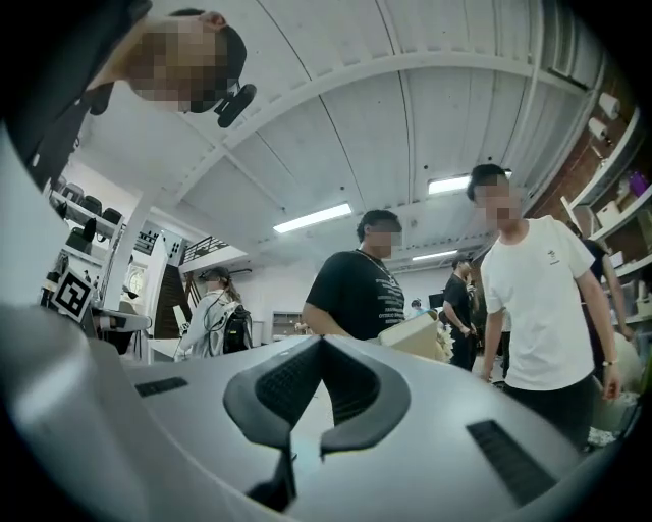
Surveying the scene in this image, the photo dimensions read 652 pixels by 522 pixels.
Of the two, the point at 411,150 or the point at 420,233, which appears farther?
the point at 420,233

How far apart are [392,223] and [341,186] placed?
1499 millimetres

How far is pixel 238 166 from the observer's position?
155.4 centimetres

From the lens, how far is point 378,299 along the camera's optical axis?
0.629m

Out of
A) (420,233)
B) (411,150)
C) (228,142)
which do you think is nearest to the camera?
(228,142)

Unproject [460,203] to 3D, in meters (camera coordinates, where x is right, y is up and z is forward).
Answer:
(2.455, 1.021, 2.152)

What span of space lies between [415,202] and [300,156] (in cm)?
194.1

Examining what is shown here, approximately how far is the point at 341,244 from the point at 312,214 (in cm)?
177.6

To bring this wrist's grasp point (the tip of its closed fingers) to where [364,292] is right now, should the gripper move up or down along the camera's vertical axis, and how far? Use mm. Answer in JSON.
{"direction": "down", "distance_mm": 83}

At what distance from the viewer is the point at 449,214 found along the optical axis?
8.150 ft

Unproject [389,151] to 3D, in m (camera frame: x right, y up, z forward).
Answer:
(0.753, 1.270, 1.503)

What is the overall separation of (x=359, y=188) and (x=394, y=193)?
0.581m

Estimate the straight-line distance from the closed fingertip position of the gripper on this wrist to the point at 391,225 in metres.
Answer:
0.814

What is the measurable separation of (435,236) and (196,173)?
4.727 metres

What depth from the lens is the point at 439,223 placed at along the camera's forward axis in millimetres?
2799

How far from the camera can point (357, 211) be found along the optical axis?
2558 millimetres

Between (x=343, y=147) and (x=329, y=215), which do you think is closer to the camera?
(x=343, y=147)

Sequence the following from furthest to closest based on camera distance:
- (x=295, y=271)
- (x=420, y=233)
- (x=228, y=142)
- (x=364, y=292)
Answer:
(x=295, y=271), (x=420, y=233), (x=228, y=142), (x=364, y=292)

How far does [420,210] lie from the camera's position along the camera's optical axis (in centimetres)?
238.9

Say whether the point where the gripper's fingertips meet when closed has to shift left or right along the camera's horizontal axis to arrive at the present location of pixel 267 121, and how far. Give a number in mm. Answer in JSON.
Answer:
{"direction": "left", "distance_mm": 503}

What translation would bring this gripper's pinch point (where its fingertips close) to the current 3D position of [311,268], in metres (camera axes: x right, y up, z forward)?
(-0.382, -0.192, 4.069)

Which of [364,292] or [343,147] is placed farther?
[343,147]

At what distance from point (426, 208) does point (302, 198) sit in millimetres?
2128

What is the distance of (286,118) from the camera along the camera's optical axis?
1176 mm

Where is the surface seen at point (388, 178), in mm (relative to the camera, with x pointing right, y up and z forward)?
(873, 1116, 1889)

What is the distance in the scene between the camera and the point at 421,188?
6.502ft

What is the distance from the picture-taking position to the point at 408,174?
70.60 inches
